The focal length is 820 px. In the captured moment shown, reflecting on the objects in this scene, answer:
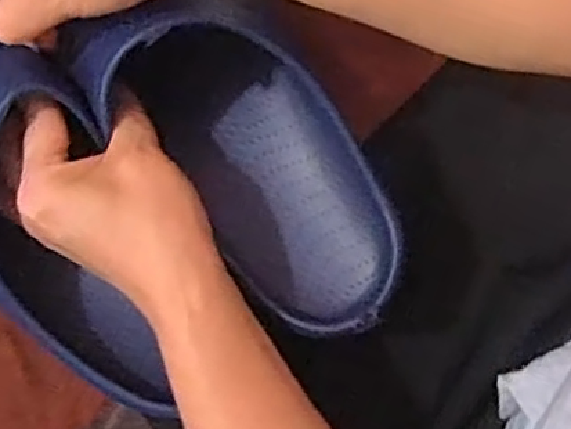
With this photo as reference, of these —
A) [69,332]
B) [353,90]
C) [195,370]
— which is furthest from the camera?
[353,90]

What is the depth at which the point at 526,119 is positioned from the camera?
51.7 centimetres

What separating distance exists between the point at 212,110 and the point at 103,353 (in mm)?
141

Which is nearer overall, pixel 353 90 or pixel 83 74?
pixel 83 74

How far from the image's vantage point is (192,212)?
0.374 metres

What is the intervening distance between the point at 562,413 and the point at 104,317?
235 mm

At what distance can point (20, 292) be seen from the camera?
15.56 inches

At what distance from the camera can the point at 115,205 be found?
0.362m

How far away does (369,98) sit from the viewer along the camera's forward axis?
48.6cm

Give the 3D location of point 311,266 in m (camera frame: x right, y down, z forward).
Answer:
(0.014, 0.027, 0.429)

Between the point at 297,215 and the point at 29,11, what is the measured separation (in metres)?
0.168

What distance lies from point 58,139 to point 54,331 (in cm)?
9.5

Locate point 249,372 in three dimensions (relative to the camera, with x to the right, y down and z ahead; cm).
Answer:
(-1.6, 7.0, 36.3)

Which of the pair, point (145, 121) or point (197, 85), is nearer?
point (145, 121)

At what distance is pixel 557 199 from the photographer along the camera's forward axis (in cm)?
50.8

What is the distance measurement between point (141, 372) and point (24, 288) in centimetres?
7.2

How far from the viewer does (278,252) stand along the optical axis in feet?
1.425

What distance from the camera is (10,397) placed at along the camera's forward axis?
0.435m

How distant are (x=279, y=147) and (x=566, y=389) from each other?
0.634ft

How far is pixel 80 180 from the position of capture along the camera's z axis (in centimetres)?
36.4

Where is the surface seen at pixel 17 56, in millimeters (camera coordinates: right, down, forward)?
(-121, -72, 368)

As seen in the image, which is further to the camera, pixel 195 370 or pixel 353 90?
pixel 353 90

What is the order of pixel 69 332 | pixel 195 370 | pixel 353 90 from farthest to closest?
pixel 353 90 > pixel 69 332 > pixel 195 370
